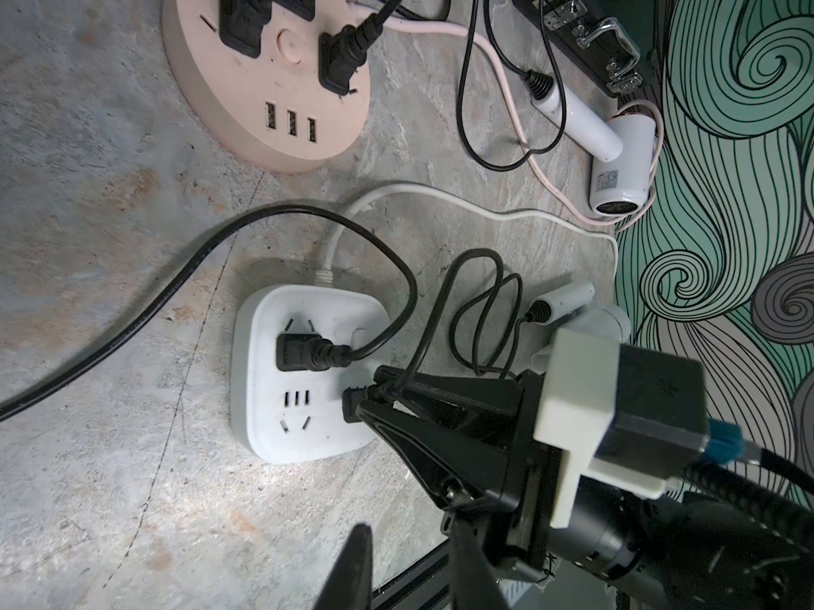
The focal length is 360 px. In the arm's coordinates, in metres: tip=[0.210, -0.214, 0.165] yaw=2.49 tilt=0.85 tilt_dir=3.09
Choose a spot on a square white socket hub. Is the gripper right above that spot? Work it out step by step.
Square white socket hub: at (286, 405)
Where the gripper would land: (234, 424)
Offset right in the image ≈ 0.024 m
Offset up in the image ≈ 0.007 m
Image right, in the arm's axes = (cos(yaw), sin(yaw)) = (cos(2.49), sin(2.49)) = (-0.795, 0.606)
Image up, in the arm's axes = (-sin(yaw), cos(yaw)) = (-0.606, -0.795)
Move = offset right · image right + offset up · image up = 0.024 · (-0.795, 0.606) + 0.007 · (-0.606, -0.795) = (-0.023, 0.009) m
New position = tip + move = (0.210, -0.214) + (-0.023, 0.009) = (0.187, -0.205) m
Length of the move = √((-0.023)² + 0.009²) = 0.025 m
Lined up (within 0.02 m)? 0.025 ≥ 0.02, so no
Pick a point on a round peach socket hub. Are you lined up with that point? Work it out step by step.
Round peach socket hub: at (261, 102)
Where the gripper would land: (234, 424)
Offset right in the image ≈ 0.011 m
Offset up in the image ≈ 0.158 m
Image right, in the arm's axes = (cos(yaw), sin(yaw)) = (cos(2.49), sin(2.49)) = (-0.795, 0.606)
Image up, in the arm's axes = (-sin(yaw), cos(yaw)) = (-0.606, -0.795)
Move = offset right · image right + offset up · image up = 0.011 · (-0.795, 0.606) + 0.158 · (-0.606, -0.795) = (-0.104, -0.119) m
New position = tip + move = (0.210, -0.214) + (-0.104, -0.119) = (0.106, -0.333) m
Length of the move = √((-0.104)² + (-0.119)²) = 0.158 m
Lined up (within 0.02 m)? 0.158 ≥ 0.02, so no
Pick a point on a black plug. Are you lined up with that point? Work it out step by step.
Black plug: at (343, 48)
Where the gripper would land: (234, 424)
Offset right in the image ≈ 0.045 m
Offset up in the image ≈ 0.188 m
Image right, in the arm's axes = (cos(yaw), sin(yaw)) = (cos(2.49), sin(2.49)) = (-0.795, 0.606)
Image up, in the arm's axes = (-sin(yaw), cos(yaw)) = (-0.606, -0.795)
Move = offset right · image right + offset up · image up = 0.045 · (-0.795, 0.606) + 0.188 · (-0.606, -0.795) = (-0.150, -0.122) m
New position = tip + move = (0.210, -0.214) + (-0.150, -0.122) = (0.060, -0.336) m
Length of the move = √((-0.150)² + (-0.122)²) = 0.193 m
Lined up (within 0.02 m)? 0.193 ≥ 0.02, so no
